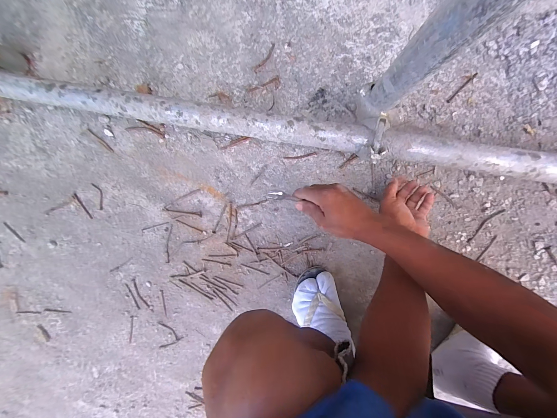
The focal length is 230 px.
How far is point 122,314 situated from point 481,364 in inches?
32.07

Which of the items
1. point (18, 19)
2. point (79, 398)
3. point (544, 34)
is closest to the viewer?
point (544, 34)

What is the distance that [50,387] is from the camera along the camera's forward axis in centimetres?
67.6

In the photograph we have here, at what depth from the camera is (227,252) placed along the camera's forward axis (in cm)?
57.0

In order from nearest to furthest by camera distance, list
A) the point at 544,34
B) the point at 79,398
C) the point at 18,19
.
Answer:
the point at 544,34, the point at 18,19, the point at 79,398

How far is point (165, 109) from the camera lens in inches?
16.85

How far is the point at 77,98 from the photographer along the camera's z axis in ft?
1.453

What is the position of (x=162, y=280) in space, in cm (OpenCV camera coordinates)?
(-29.5, 18.2, 59.6)

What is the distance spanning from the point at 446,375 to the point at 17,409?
1.144 meters

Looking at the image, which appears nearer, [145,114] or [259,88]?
[145,114]

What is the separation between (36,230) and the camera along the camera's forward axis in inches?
24.93

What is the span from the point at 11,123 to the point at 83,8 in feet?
1.121

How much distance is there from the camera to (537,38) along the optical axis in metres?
0.442

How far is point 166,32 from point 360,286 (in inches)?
28.39

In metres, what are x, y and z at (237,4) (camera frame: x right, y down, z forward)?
(-0.087, -0.432, 0.496)

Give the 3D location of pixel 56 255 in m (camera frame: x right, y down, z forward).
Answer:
(-0.590, 0.123, 0.623)

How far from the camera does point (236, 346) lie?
209 millimetres

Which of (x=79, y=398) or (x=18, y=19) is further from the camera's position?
(x=79, y=398)

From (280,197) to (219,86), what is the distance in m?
0.316

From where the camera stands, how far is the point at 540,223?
0.494 meters

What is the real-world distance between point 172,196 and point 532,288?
83.2 centimetres

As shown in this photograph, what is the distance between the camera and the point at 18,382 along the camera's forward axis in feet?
2.368
